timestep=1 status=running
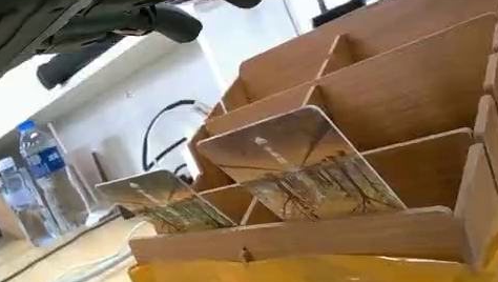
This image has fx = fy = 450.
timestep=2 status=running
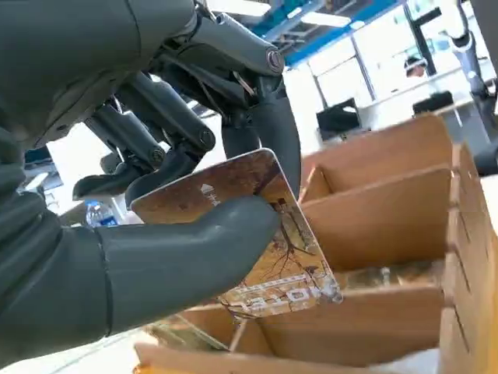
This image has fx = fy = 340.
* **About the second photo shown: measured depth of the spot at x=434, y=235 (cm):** 18
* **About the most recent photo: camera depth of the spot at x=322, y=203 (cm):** 21
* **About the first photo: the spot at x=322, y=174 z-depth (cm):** 16
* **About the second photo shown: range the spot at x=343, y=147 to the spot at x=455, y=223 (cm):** 12
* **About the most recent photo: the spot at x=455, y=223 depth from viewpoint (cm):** 12
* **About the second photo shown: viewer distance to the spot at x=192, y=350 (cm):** 18
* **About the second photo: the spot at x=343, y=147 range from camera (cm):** 23
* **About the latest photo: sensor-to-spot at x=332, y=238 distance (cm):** 21
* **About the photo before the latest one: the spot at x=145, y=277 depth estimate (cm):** 26
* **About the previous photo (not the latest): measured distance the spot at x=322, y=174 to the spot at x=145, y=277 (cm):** 15
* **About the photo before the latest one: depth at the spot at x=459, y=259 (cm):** 14
